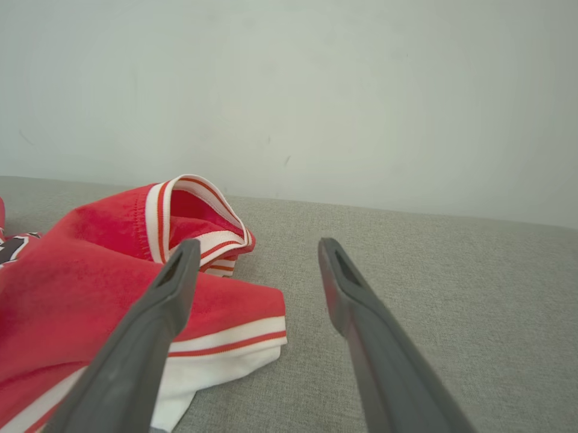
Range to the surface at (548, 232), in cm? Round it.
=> Looks like 35 cm.
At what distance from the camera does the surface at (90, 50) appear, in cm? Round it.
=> I'd say 46 cm.
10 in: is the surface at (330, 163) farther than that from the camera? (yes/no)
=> yes
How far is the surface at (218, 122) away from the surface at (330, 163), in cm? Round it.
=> approx 20 cm
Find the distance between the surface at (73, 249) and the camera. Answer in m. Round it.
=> 0.14 m or so.
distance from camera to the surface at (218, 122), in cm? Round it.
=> That's 49 cm.
